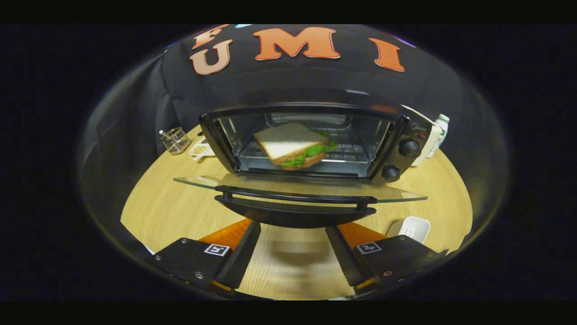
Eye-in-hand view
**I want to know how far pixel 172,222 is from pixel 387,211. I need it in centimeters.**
52.0 centimeters

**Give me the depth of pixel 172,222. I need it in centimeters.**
26.6 centimeters

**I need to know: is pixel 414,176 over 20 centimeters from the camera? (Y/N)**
Y

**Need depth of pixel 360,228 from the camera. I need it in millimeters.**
107 millimeters

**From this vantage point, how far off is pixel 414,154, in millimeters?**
173 millimeters

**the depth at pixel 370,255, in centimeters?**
6.1 centimeters

